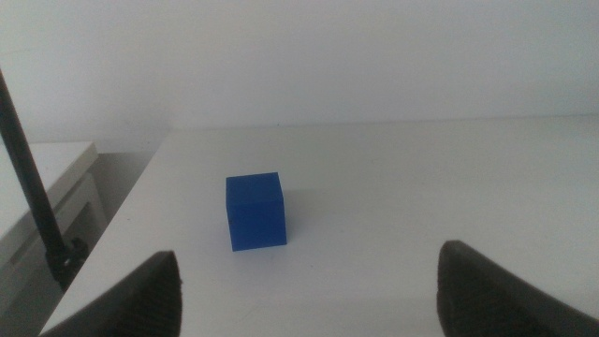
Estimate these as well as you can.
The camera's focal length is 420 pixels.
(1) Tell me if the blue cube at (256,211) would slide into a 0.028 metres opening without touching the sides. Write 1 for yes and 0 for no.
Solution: 0
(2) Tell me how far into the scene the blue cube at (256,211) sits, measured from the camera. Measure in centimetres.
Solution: 36.1 centimetres
